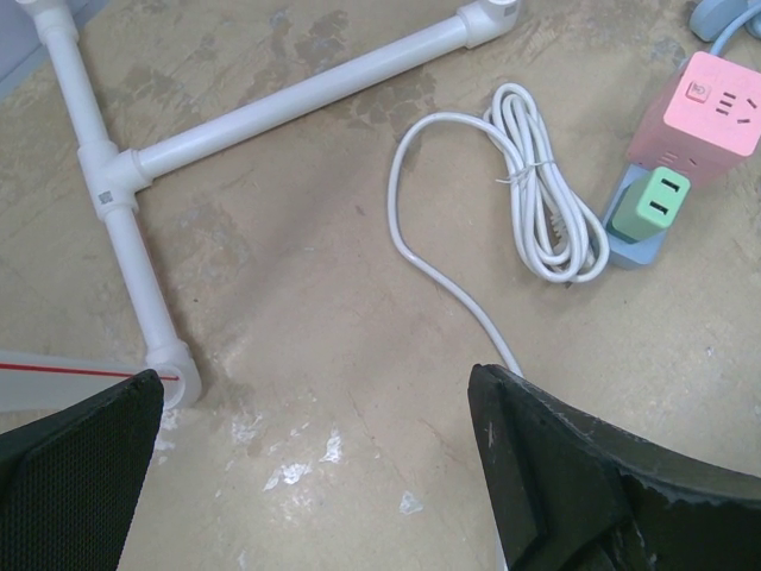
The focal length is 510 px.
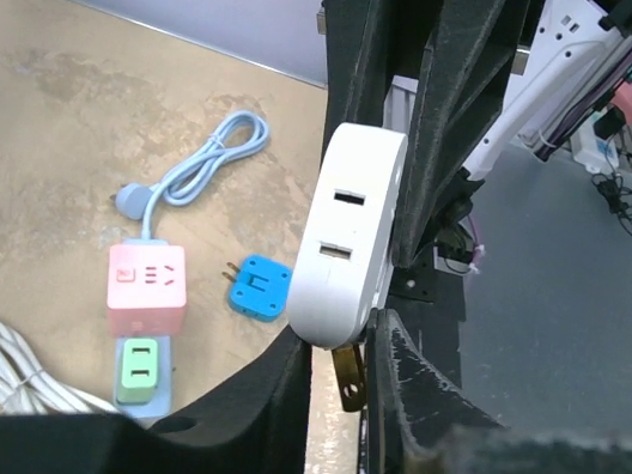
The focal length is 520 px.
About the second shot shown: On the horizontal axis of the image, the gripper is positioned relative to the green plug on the right.
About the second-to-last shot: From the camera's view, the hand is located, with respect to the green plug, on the left.
